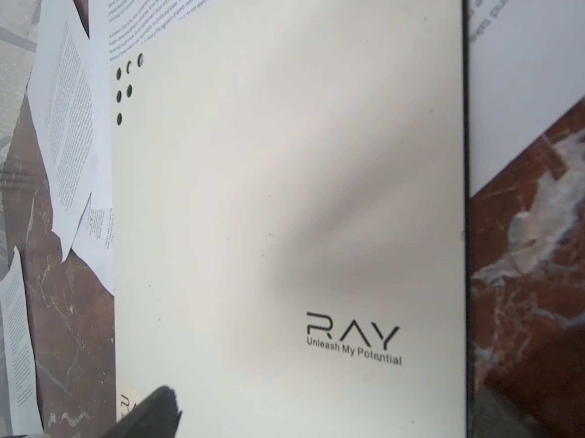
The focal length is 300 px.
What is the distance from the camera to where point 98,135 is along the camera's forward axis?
0.311 metres

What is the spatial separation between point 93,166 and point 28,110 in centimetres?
31.7

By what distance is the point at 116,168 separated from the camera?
0.277 meters

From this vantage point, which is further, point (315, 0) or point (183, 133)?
point (183, 133)

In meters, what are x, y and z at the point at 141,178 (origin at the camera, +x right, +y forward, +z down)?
(-0.112, 0.242, -0.028)

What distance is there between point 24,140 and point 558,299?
0.708m

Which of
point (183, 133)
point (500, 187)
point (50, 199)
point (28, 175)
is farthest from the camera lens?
point (28, 175)

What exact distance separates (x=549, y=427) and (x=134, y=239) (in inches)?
10.37

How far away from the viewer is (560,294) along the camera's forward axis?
0.077 m

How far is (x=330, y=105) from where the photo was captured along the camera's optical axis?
12.7 cm

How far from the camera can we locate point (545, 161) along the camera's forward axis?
80 millimetres

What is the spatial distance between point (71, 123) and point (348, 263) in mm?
382

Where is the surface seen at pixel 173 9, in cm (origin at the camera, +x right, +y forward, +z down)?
(-7.8, 21.6, -13.2)

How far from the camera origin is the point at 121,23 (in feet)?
0.899

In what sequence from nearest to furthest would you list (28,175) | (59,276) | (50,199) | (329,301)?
(329,301) → (59,276) → (50,199) → (28,175)

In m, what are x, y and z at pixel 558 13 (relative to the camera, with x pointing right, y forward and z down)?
(0.074, 0.078, -0.054)

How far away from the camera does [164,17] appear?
0.224 meters

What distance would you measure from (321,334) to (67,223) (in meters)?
0.370

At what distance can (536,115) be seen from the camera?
81 millimetres

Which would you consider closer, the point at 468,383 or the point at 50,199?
the point at 468,383

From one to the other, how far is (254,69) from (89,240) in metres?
0.268

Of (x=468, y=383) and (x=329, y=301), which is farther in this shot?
(x=329, y=301)

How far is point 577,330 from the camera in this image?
0.074 metres
